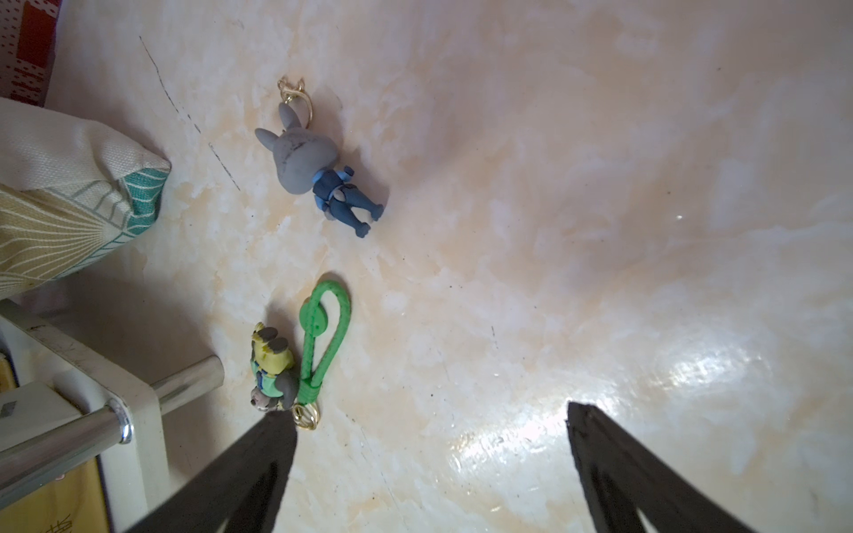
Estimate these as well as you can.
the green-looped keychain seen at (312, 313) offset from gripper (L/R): left 7.9 cm
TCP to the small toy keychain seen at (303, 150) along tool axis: 9.4 cm
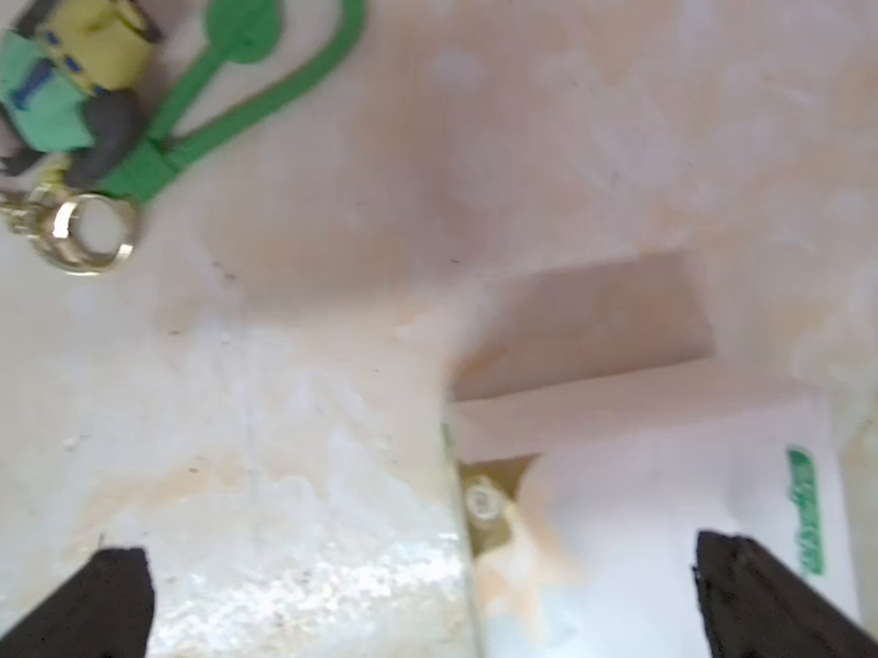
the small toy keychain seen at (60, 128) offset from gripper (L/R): left 9.9 cm
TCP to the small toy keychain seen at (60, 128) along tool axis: 9.6 cm
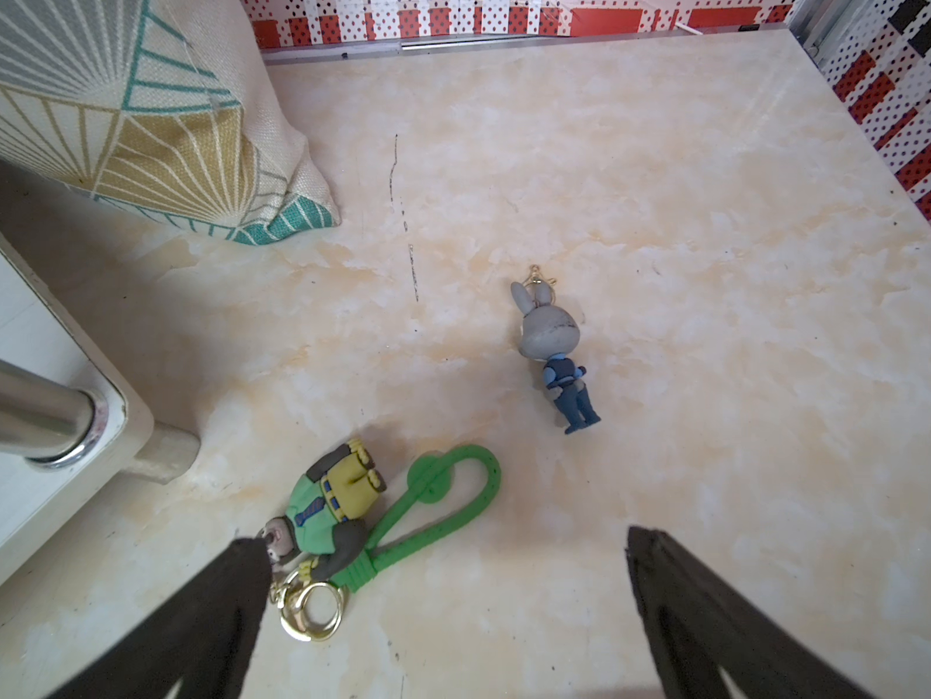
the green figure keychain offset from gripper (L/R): left 5.2 cm
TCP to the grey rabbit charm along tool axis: 12.8 cm
